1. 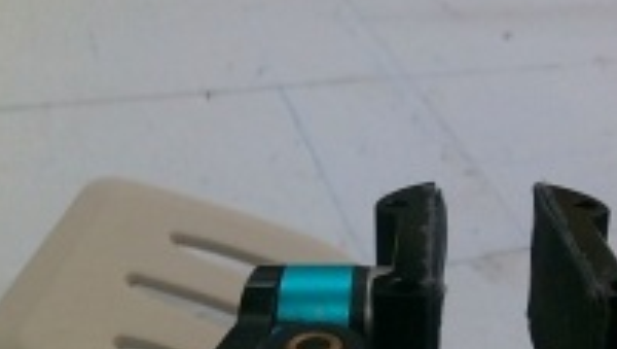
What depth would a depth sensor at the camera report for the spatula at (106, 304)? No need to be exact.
~16cm
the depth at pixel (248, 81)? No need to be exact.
~33cm
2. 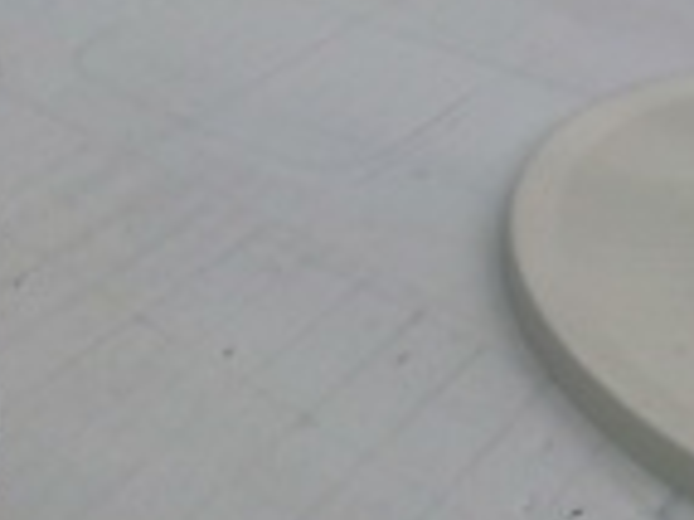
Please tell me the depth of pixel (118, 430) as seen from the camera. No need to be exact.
~25cm
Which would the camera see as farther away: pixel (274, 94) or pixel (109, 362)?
pixel (274, 94)
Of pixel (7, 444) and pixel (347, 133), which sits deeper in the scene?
pixel (347, 133)
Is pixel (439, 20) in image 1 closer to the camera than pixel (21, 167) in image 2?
no
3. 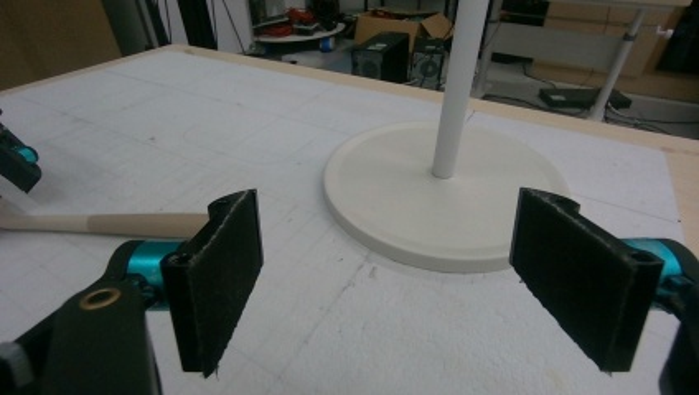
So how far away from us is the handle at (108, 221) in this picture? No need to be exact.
~27cm
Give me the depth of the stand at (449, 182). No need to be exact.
~31cm
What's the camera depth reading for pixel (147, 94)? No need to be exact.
~51cm
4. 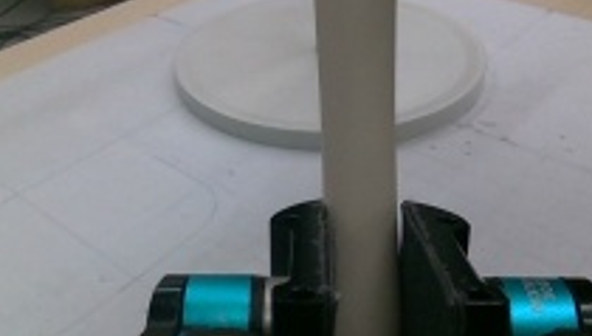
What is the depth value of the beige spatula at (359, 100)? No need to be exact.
~10cm
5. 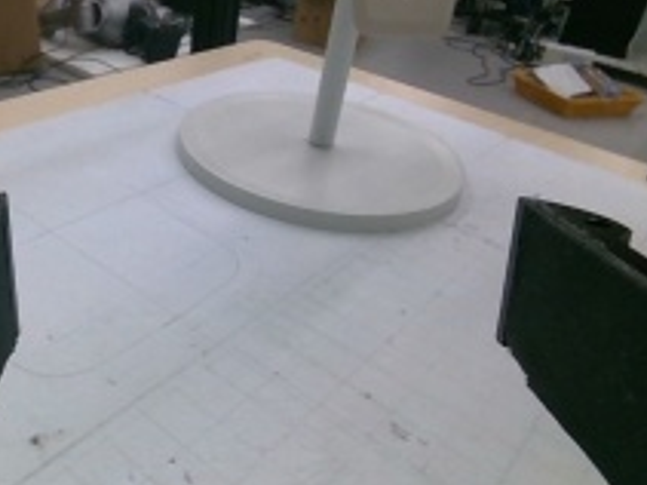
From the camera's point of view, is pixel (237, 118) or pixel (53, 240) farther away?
pixel (237, 118)
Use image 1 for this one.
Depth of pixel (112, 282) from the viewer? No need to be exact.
~17cm
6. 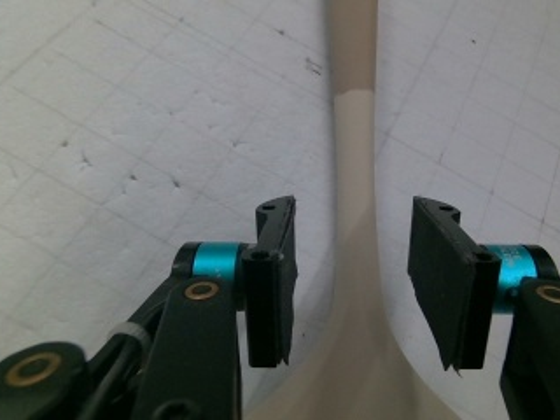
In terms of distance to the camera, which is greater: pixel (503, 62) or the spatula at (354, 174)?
pixel (503, 62)
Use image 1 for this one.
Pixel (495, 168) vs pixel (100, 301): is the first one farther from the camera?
yes
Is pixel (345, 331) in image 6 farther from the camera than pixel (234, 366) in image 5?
no
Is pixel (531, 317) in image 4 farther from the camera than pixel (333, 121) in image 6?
no
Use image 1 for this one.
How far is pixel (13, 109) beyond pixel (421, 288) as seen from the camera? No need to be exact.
~22cm
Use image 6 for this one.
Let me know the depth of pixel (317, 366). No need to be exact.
~10cm
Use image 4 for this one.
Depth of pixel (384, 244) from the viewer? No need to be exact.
~9cm
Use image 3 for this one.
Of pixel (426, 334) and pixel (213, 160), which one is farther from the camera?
pixel (213, 160)
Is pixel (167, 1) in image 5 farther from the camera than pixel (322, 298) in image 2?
yes
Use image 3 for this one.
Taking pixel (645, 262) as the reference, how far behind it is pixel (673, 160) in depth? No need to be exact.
~29cm
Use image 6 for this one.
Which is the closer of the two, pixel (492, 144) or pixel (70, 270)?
pixel (70, 270)
